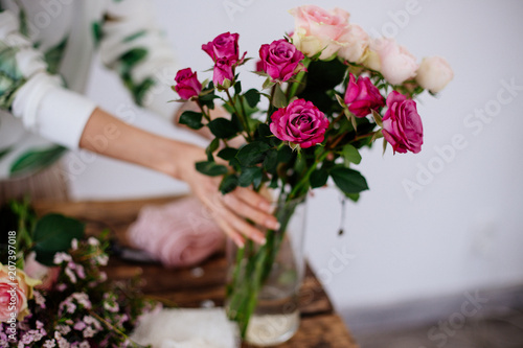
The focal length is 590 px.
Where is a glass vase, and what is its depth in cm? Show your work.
Location: (269, 279)
Edges: (252, 344), (288, 201)
Apparent size = √((288 - 252)² + (344 - 201)²) = 147 px
Physical size ≈ 19.8 cm
Distance = focal length · physical size / apparent size = 590 · 19.8 / 147 = 79.5 cm
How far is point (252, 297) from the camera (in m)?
0.775
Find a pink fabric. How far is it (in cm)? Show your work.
Location: (177, 232)
Edges: (129, 229), (223, 236)
Apparent size = √((223 - 129)² + (236 - 229)²) = 94 px
Physical size ≈ 15.7 cm
Distance = focal length · physical size / apparent size = 590 · 15.7 / 94 = 98.5 cm
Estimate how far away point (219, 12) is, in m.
1.225
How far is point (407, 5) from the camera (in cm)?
126.6
